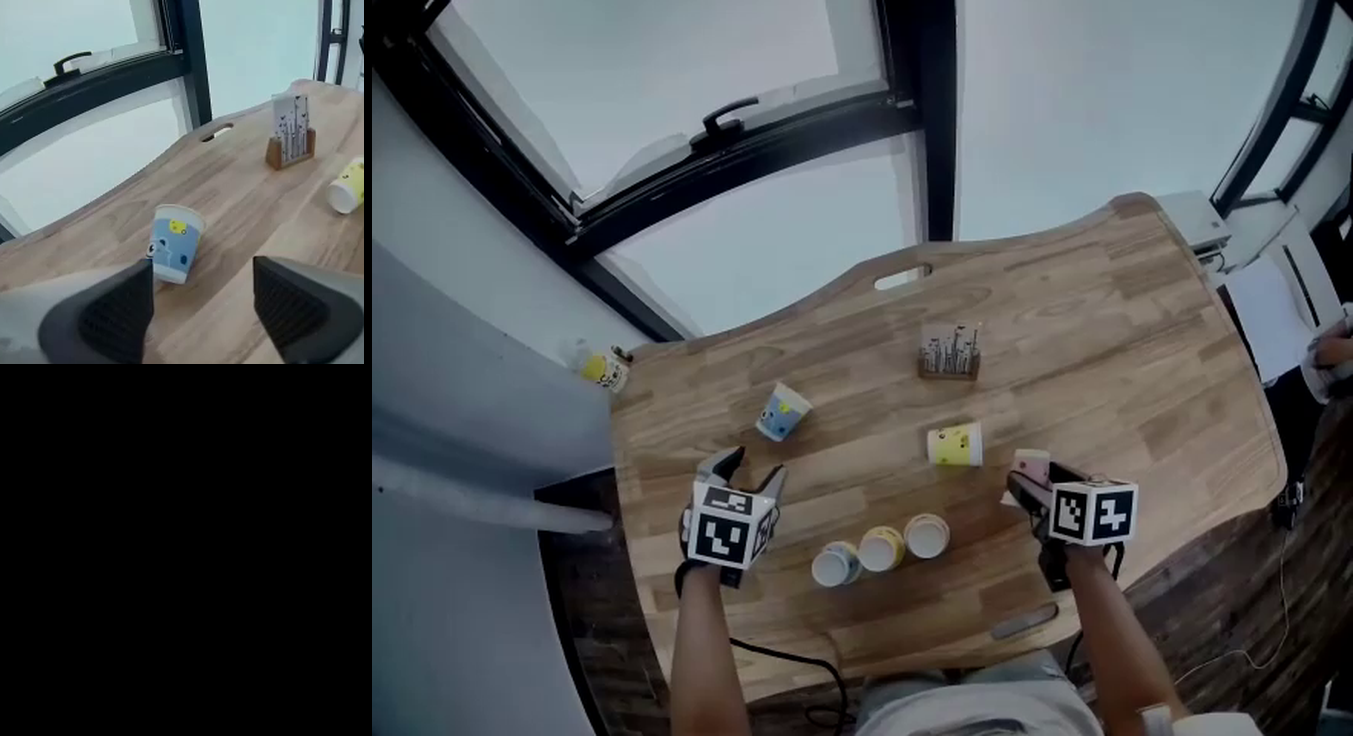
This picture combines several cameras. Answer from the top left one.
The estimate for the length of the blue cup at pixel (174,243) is 0.089 metres.
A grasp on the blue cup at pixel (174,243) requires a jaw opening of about 0.059 metres.
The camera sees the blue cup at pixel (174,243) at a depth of 0.210 metres.
